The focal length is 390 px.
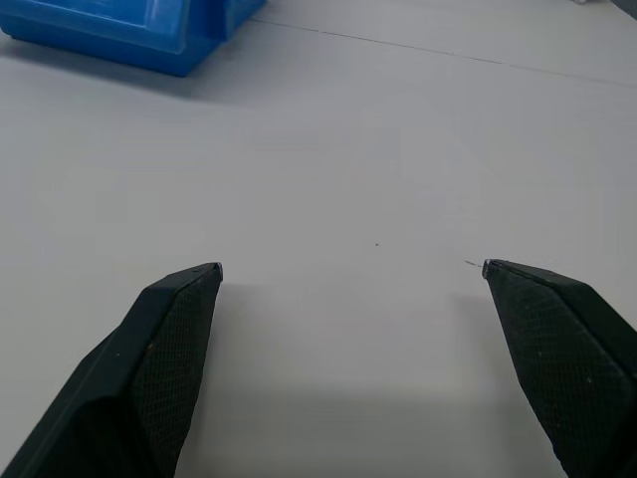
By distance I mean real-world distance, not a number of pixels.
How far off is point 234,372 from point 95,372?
0.162ft

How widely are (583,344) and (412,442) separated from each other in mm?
51

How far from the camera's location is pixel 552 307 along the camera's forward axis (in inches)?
2.89

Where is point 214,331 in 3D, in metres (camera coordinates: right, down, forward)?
(-0.028, 0.026, 0.111)

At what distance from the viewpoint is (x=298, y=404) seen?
101 mm

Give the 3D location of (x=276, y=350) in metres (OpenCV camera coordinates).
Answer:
(-0.011, 0.031, 0.110)

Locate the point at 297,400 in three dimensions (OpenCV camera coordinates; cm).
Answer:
(-0.5, 4.2, 10.2)

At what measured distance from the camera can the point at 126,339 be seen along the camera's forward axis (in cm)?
6.3

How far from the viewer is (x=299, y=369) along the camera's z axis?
0.107 metres

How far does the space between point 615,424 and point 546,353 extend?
17 mm

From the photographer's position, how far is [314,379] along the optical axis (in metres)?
0.106

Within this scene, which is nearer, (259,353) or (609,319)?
(609,319)

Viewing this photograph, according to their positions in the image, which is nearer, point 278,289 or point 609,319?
point 609,319

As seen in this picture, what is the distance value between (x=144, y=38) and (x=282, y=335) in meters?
0.140

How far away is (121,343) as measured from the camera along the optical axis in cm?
6.3

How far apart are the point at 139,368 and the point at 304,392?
0.179ft

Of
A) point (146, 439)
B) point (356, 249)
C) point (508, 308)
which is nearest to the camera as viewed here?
point (146, 439)

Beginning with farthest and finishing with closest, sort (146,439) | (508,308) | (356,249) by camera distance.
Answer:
(356,249) → (508,308) → (146,439)

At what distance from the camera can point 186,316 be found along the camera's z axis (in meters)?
0.077

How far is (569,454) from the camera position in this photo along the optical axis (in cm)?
6.8

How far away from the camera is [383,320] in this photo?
12.1 centimetres

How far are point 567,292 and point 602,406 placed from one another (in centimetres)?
2.1
